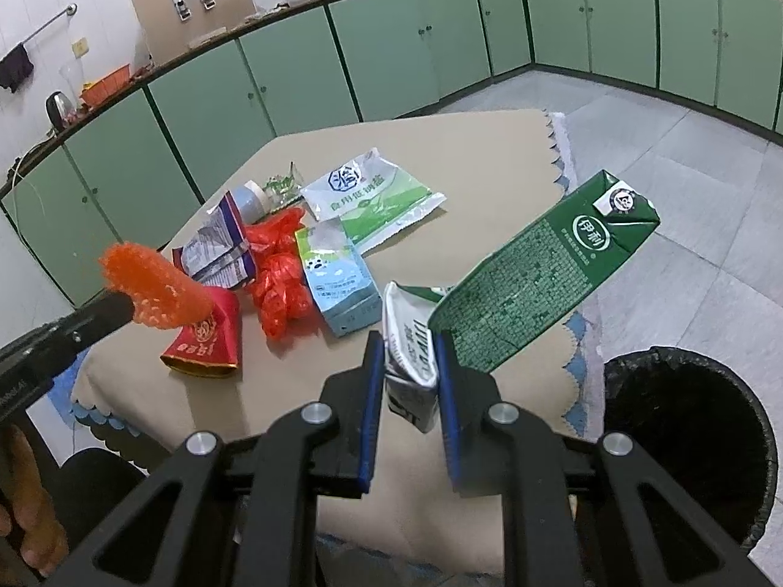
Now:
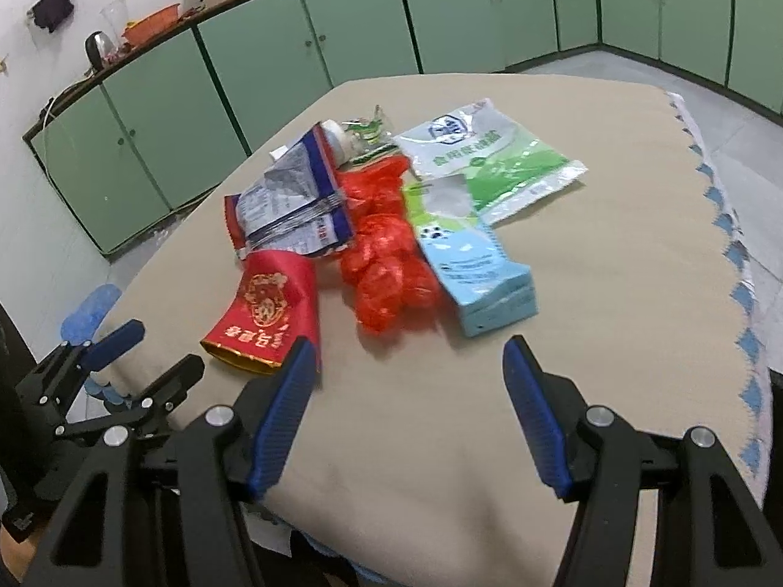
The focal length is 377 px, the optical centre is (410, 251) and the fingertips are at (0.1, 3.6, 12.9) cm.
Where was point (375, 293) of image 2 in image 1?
[269, 310]
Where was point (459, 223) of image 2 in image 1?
[335, 255]
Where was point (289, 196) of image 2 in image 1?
[215, 246]
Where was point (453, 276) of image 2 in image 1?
[324, 293]
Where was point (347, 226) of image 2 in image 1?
[253, 265]
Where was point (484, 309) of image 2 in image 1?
[340, 314]
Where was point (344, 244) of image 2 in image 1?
[253, 278]
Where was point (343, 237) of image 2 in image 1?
[251, 273]
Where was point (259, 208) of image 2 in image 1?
[196, 257]
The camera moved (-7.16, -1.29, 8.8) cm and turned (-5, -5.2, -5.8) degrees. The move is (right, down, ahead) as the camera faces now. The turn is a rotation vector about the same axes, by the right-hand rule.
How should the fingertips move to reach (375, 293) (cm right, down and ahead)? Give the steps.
In image 1: (269, 310)
Lens distortion: too large to triangulate
Depth ≈ 21.6 cm
Right of the camera = (x - centre x) * depth / focal length = (375 - 410) * 21.6 / 377 = -2.0 cm
Down from the camera = (y - centre y) * depth / focal length = (293 - 251) * 21.6 / 377 = 2.4 cm
Offset = (right, down, depth) - fingertips = (-2.0, 2.4, 21.6) - (0.1, 3.6, 12.9) = (-2.1, -1.2, 8.7) cm
Between the fingers? no
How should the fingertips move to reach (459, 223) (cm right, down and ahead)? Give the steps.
In image 1: (335, 255)
Lens distortion: small
Without the rotation = (335, 255) rotated by (5, 5.2, 5.8) degrees = (371, 216)
Disparity in x = 371 - 459 = -88 px
Pixels from centre = 371 - 410 = -39 px
Depth = (focal length * move right - pixels from centre * move ahead) / disparity = (377 * (-7.16) - (-39) * 8.8) / (-88) = (-2699.32 - (-343.2)) / (-88) = -2356.12 / (-88) = 26.8 cm
Right of the camera = (x - centre x) * depth / focal length = (459 - 410) * 26.8 / 377 = 3.5 cm
Down from the camera = (y - centre y) * depth / focal length = (223 - 251) * 26.8 / 377 = -2.0 cm
Offset = (right, down, depth) - fingertips = (3.5, -2.0, 26.8) - (0.1, 3.6, 12.9) = (3.4, -5.6, 13.9) cm
Between the fingers? no
